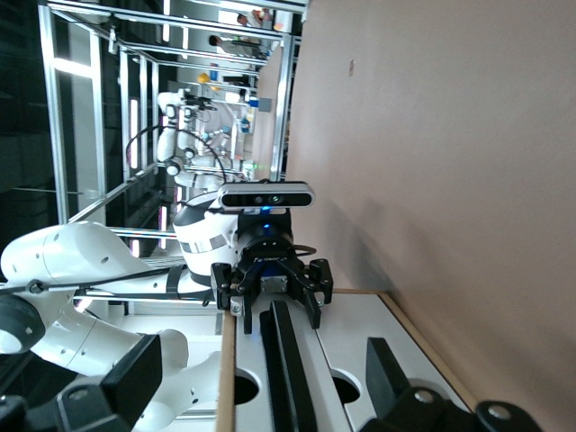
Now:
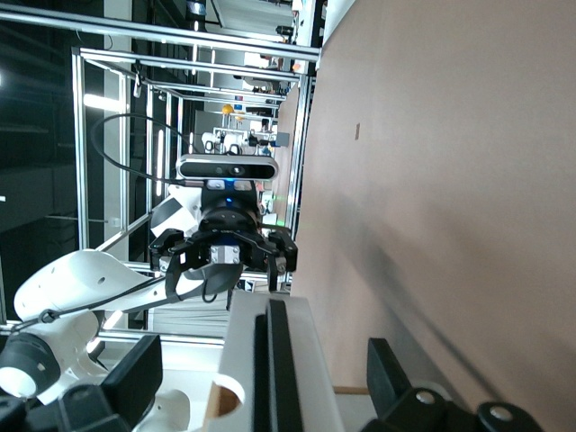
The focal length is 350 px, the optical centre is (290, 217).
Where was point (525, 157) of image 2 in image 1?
[524, 34]
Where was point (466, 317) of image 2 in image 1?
[465, 195]
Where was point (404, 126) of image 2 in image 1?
[402, 47]
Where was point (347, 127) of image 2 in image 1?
[340, 67]
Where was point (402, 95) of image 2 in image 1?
[400, 18]
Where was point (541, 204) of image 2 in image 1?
[537, 71]
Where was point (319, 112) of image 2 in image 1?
[307, 61]
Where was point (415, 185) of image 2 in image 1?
[413, 98]
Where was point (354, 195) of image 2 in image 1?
[347, 131]
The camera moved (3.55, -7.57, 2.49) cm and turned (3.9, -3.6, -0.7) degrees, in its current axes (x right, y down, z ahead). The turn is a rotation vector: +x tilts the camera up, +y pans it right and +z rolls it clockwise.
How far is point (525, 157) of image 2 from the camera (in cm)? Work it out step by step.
Same point in image 1: (524, 34)
Lens distortion: small
Without the rotation = (524, 34) rotated by (-3.9, 3.6, 0.7) degrees = (551, 59)
Parallax in y = 59 - 157 = -98 px
Pixels from centre = 59 - 217 = -158 px
Depth = (focal length · move down - pixels from centre · move ahead) / parallax = (350 · (-7.57) - (-158) · 2.49) / (-98) = (-2649.5 - (-393.42)) / (-98) = -2256.08 / (-98) = 23.0 cm
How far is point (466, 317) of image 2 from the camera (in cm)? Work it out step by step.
Same point in image 1: (465, 195)
Lens distortion: small
Without the rotation = (465, 195) rotated by (-3.9, 3.6, 0.7) degrees = (493, 221)
Parallax in y = 221 - 317 = -96 px
Pixels from centre = 221 - 217 = 4 px
Depth = (focal length · move down - pixels from centre · move ahead) / parallax = (350 · (-7.57) - 4 · 2.49) / (-96) = (-2649.5 - 9.96) / (-96) = -2659.46 / (-96) = 27.7 cm
